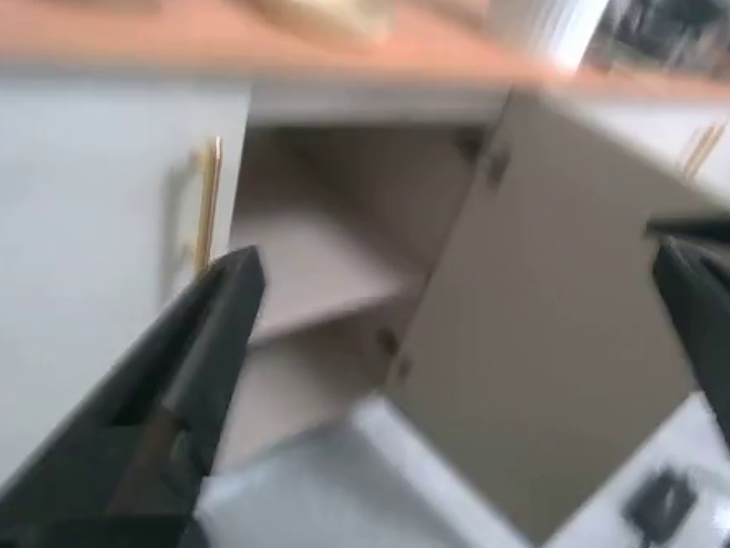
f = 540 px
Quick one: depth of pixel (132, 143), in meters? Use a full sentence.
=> The range from the camera to pixel (132, 143) is 0.36 m.
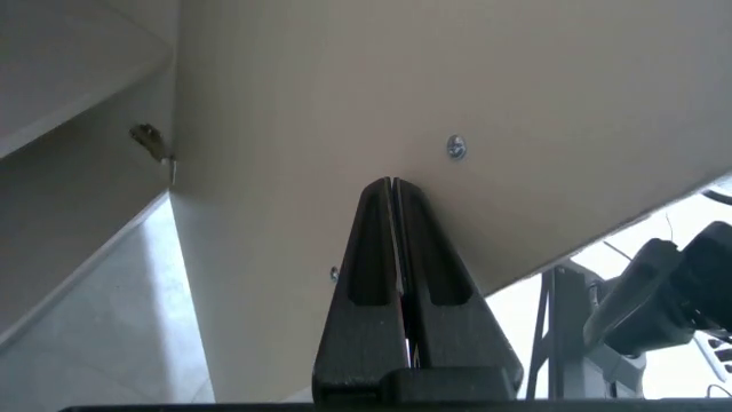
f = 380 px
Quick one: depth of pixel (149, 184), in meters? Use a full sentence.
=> The range from the camera to pixel (149, 184) is 0.59 m.
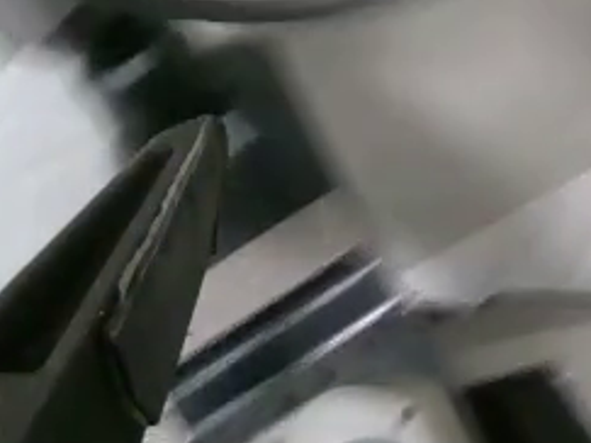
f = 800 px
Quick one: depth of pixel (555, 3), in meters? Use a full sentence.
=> The range from the camera to pixel (555, 3) is 0.80 m.
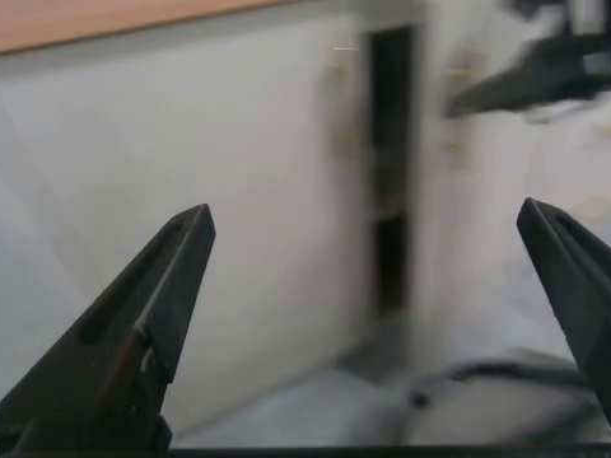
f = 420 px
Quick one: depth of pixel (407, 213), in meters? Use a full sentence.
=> The range from the camera to pixel (407, 213) is 0.66 m.
